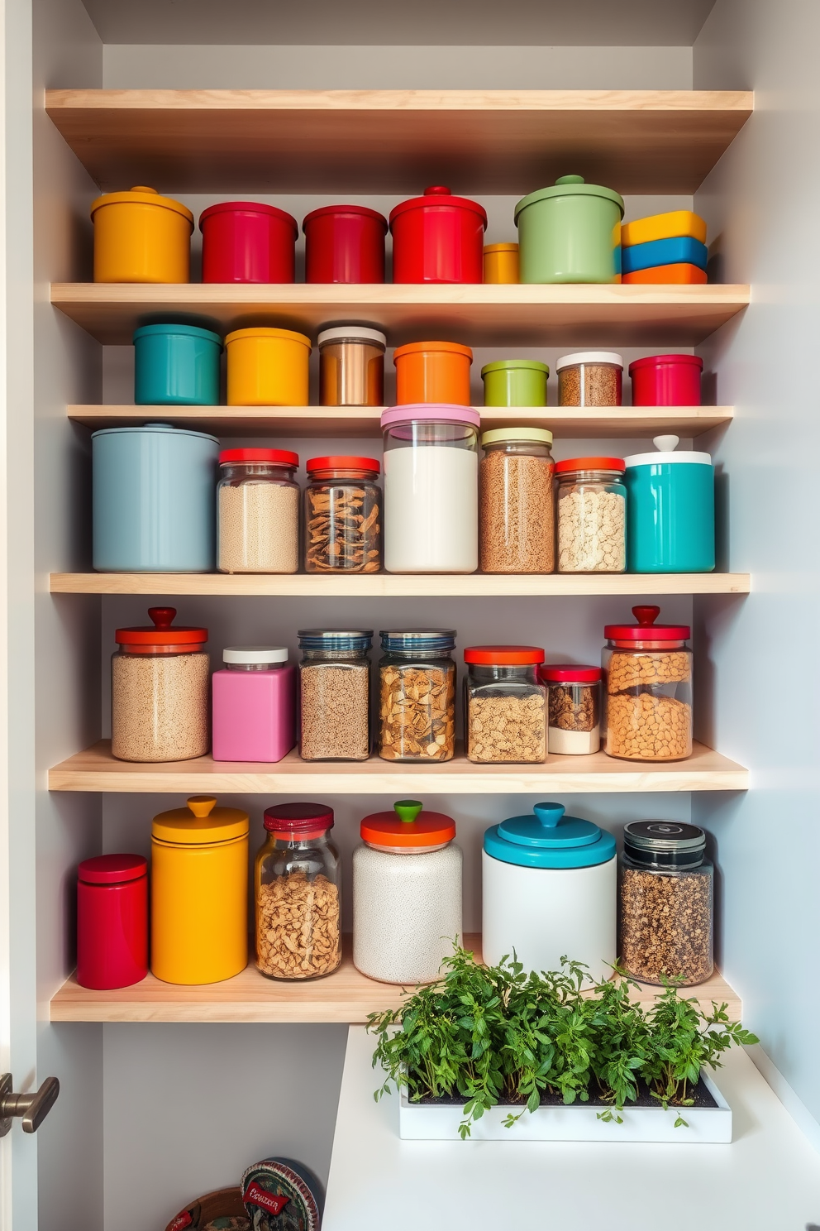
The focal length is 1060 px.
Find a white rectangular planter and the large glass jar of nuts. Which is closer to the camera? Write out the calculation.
White rectangular planter: at (573, 1122), depth ≈ 103.4 cm
Large glass jar of nuts: at (297, 894), depth ≈ 120.6 cm
Comparison: 103.4 < 120.6
Closer: white rectangular planter
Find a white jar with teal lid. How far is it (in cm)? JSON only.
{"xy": [550, 892], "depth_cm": 119.1}
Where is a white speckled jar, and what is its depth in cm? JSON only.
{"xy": [405, 895], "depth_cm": 119.6}
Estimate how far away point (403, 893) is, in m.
1.196
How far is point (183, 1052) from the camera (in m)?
1.402
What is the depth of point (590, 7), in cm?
126.9
